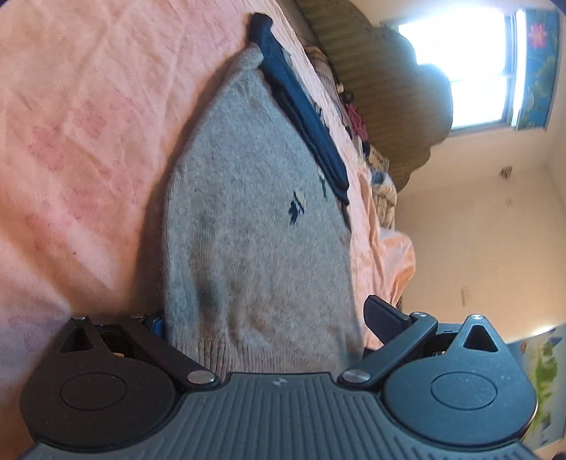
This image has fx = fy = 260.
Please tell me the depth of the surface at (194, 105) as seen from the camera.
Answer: approx. 0.18 m
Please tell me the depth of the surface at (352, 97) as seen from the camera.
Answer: approx. 1.50 m
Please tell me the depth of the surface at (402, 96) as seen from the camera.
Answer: approx. 1.45 m
